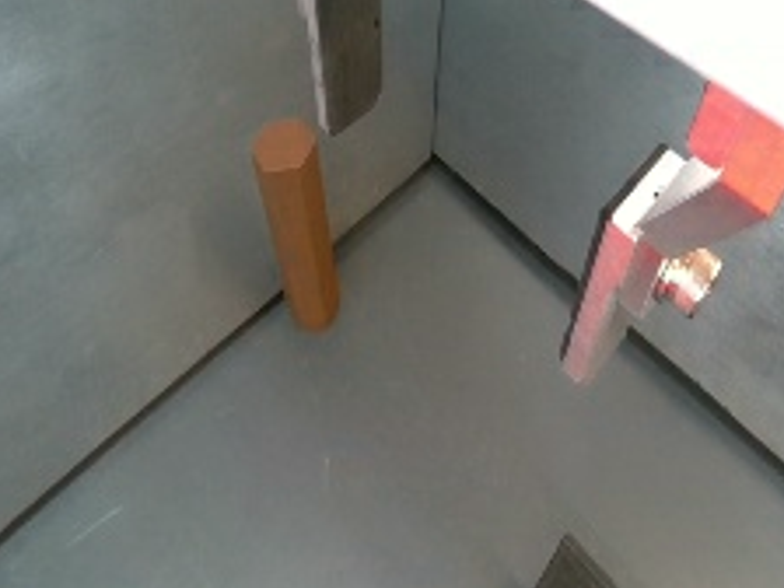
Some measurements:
<question>Tell me the width of the brown peg in the real world. I need it in cm. Round it.</question>
<answer>3 cm</answer>
